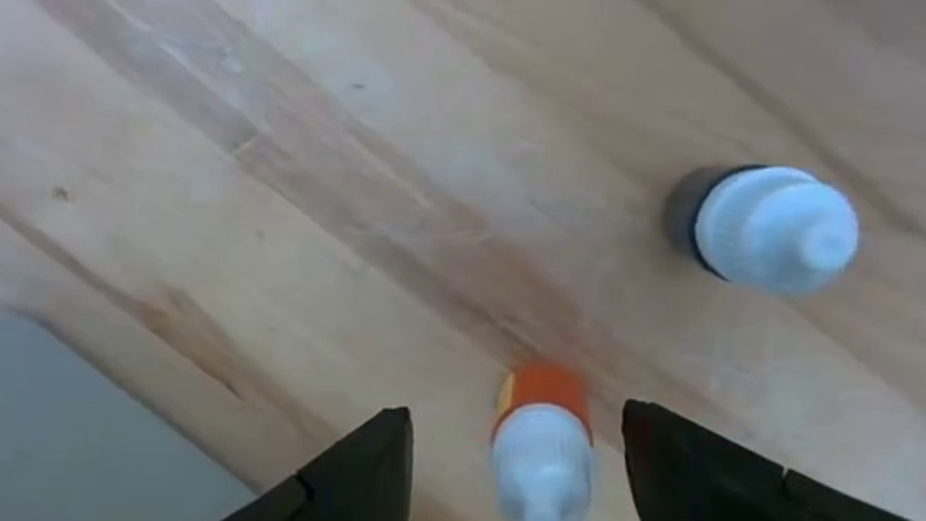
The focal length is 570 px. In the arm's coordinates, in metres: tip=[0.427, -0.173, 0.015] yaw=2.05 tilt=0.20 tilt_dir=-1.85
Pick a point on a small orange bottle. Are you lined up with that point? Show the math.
Small orange bottle: at (540, 434)
Where the gripper would land: (514, 417)
Gap right in the image ≈ 0.005 m
Gap up in the image ≈ 0.005 m, after correcting for the viewing angle (in raw pixels, the point is below the landing spot)
Image right, in the arm's axes = (cos(yaw), sin(yaw)) = (cos(2.05), sin(2.05)) = (-0.461, 0.887)
Image up, in the arm's axes = (-sin(yaw), cos(yaw)) = (-0.887, -0.461)
Move = gap right * image right + gap up * image up = 0.005 * (-0.461, 0.887) + 0.005 * (-0.887, -0.461) = (-0.007, 0.002) m
Goal = tip + move = (0.427, -0.173) + (-0.007, 0.002) = (0.420, -0.171) m
Length of the move = sqrt((-0.007)^2 + 0.002^2) = 0.007 m
Lined up (within 0.02 m)? 0.007 < 0.02, so yes
